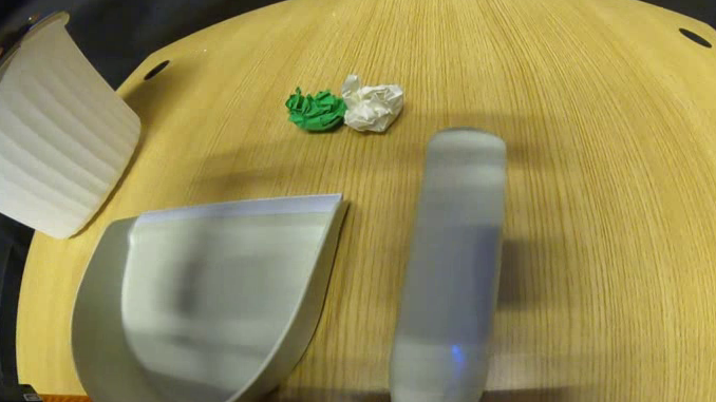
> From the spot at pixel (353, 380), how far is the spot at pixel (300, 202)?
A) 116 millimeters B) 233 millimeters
A) 116 millimeters
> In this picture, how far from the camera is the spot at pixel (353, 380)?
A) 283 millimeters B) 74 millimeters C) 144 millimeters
C) 144 millimeters
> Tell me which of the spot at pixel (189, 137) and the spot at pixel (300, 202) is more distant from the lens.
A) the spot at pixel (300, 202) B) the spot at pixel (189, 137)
B) the spot at pixel (189, 137)
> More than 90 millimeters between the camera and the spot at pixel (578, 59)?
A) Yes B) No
A) Yes
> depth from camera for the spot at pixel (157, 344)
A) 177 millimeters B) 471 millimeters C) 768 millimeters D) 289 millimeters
A) 177 millimeters
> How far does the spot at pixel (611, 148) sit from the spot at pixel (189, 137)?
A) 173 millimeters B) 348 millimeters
B) 348 millimeters
